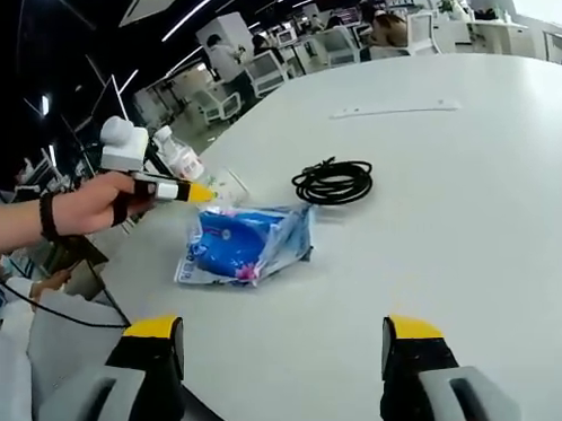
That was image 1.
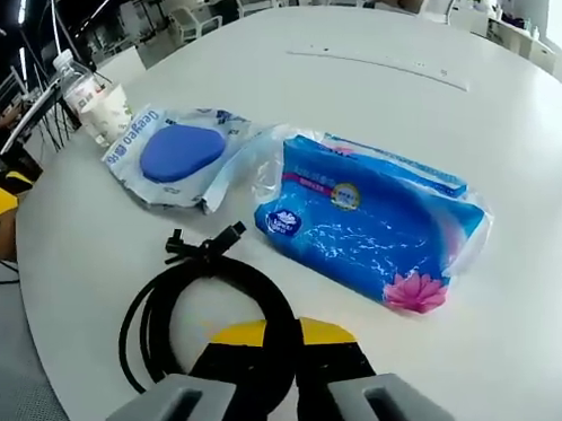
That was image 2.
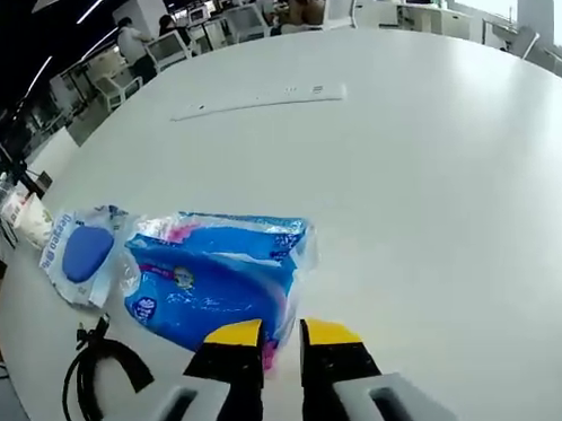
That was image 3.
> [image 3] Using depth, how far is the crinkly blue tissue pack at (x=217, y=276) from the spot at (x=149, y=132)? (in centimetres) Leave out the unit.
35.8
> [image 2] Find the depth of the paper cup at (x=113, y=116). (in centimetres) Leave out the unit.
22.7
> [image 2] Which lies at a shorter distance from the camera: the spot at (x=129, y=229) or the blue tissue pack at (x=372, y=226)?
blue tissue pack at (x=372, y=226)
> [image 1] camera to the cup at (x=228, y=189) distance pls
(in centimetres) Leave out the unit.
38.5
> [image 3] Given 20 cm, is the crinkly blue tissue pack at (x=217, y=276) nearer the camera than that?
yes
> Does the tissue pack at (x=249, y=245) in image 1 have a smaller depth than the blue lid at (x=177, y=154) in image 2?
no
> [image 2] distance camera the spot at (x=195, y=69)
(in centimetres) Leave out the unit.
38.7
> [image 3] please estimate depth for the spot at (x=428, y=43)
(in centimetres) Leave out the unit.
44.7
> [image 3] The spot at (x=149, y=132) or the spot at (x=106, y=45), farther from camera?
spot at (x=106, y=45)
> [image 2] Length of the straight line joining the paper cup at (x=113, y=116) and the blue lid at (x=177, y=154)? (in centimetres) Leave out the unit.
12.6
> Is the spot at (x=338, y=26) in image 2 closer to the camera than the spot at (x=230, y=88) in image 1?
yes
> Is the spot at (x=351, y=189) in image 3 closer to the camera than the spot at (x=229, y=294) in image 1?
yes
